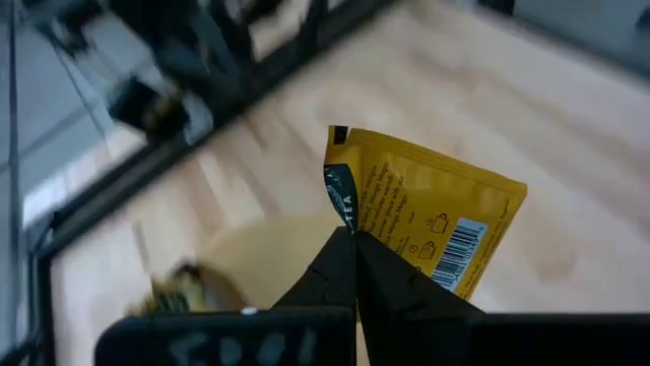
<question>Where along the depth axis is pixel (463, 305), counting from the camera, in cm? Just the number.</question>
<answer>6.1</answer>
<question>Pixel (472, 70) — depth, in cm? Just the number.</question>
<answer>41.8</answer>
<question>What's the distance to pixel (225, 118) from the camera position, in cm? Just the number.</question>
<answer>51.2</answer>
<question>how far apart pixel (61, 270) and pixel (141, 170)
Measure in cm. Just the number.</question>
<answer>18.3</answer>
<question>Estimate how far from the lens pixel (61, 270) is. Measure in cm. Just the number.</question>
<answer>47.6</answer>
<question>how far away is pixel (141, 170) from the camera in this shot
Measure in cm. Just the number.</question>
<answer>50.0</answer>
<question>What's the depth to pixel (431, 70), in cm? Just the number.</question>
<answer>44.0</answer>
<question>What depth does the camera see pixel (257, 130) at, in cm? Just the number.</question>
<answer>48.8</answer>
